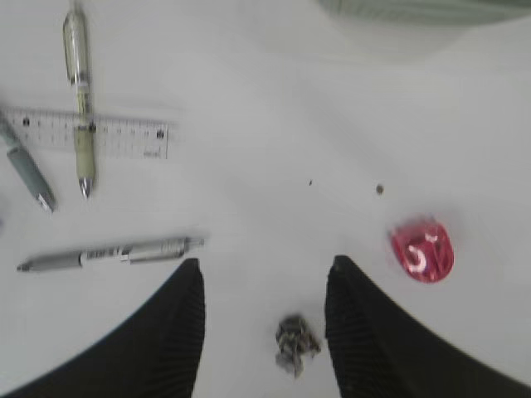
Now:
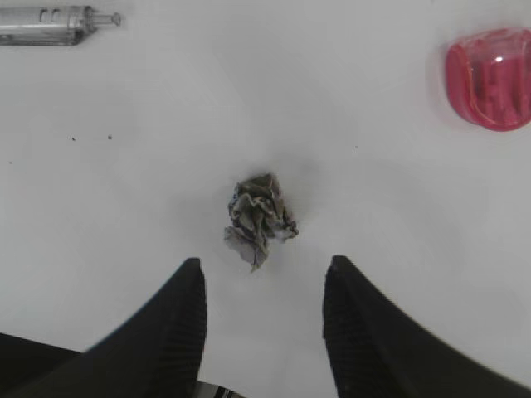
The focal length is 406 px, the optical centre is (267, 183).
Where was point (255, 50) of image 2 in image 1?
[280, 246]
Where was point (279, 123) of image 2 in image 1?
[299, 284]
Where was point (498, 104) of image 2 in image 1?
[423, 267]
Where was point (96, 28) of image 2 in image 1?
[190, 247]
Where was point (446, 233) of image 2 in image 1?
hidden
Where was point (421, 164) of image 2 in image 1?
hidden
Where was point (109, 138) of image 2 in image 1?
hidden
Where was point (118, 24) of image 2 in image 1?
[202, 244]
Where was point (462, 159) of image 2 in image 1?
[416, 294]
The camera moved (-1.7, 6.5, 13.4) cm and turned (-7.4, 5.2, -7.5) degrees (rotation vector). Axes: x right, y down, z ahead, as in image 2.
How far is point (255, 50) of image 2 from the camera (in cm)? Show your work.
Match in image 1: (280, 246)
Lens distortion: small
Corrected for the turn = (280, 246) rotated by (7.4, -5.2, 7.5) degrees = (238, 192)
Parallax in y = 192 - 50 = 142 px
Pixels from centre = 192 - 183 = 9 px
Depth = (focal length * move down - pixels from centre * move ahead) / parallax = (406 * 6.5 - 9 * 13.4) / 142 = (2639 - 120.6) / 142 = 2518.4 / 142 = 17.7 cm
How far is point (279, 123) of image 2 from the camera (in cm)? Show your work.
Match in image 1: (299, 284)
Lens distortion: small
Corrected for the turn = (299, 284) rotated by (7.4, -5.2, 7.5) degrees = (252, 231)
Parallax in y = 231 - 123 = 108 px
Pixels from centre = 231 - 183 = 48 px
Depth = (focal length * move down - pixels from centre * move ahead) / parallax = (406 * 6.5 - 48 * 13.4) / 108 = (2639 - 643.2) / 108 = 1995.8 / 108 = 18.5 cm
